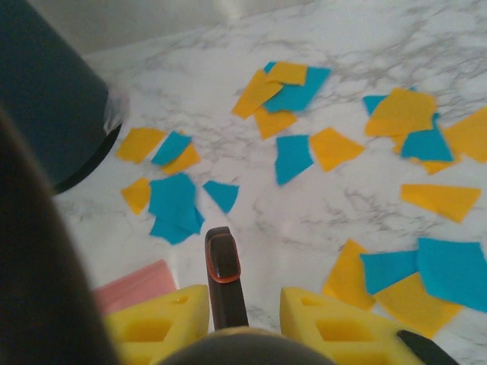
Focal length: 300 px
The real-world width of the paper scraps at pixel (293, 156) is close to 4.2 cm.
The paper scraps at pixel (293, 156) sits 35.8 cm from the camera.
